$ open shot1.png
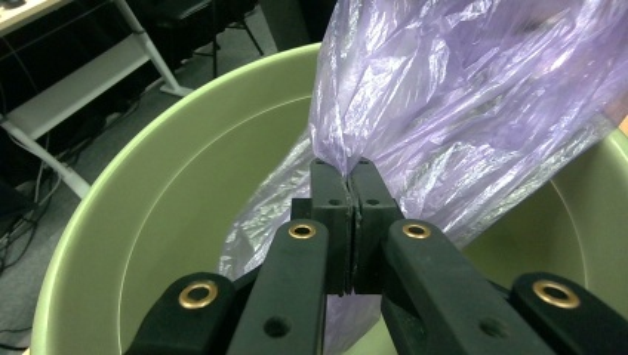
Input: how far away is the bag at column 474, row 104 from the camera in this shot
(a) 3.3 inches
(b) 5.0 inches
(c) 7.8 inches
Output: b
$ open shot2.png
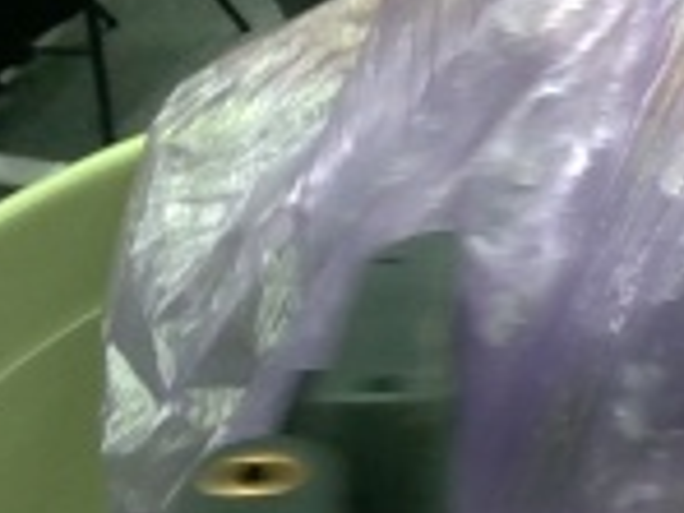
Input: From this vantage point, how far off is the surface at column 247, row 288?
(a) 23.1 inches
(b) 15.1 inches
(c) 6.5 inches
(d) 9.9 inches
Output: c
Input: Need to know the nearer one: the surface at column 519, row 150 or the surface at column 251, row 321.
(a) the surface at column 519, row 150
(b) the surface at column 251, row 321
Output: a
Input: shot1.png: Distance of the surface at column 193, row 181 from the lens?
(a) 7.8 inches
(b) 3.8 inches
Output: a
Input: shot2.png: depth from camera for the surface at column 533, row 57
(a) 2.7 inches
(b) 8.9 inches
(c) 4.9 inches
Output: c
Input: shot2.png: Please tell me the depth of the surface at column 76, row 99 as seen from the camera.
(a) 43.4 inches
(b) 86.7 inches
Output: b
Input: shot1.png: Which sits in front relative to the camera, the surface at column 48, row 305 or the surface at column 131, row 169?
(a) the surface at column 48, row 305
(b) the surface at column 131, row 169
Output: a
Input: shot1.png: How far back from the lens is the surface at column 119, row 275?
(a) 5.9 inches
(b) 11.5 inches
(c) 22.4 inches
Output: a
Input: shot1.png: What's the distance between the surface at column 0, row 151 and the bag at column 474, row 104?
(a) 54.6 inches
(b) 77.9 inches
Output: b
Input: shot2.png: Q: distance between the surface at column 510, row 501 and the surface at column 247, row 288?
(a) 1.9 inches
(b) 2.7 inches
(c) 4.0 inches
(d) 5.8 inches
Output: b
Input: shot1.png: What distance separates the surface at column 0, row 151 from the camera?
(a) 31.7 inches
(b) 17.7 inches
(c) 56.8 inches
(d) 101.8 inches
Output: c
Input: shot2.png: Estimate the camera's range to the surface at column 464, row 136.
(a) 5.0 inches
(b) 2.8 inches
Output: a
